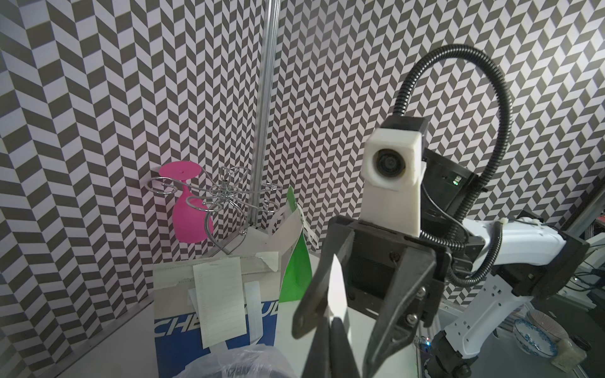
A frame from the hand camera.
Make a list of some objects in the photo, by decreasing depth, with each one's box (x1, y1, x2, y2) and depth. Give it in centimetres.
1. pink wine glass: [159, 161, 214, 243]; 48.4 cm
2. cardboard box: [153, 215, 302, 378]; 34.2 cm
3. clear plastic bag: [173, 344, 296, 378]; 24.8 cm

